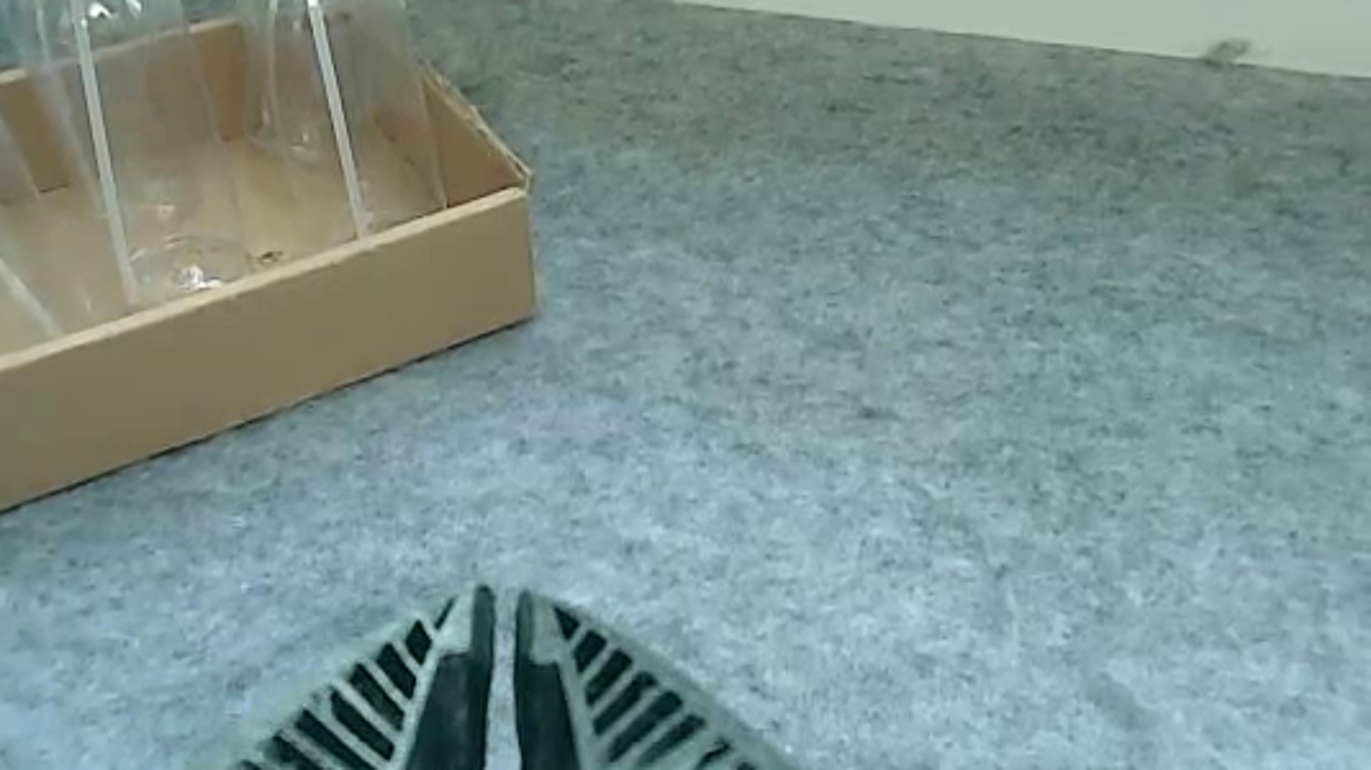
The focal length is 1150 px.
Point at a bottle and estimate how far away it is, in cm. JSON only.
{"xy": [101, 32], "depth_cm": 28.3}
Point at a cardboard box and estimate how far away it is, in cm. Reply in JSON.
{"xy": [39, 419], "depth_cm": 26.5}
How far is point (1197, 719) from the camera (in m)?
0.21
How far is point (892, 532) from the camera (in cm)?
25.4
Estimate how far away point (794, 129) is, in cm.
38.1
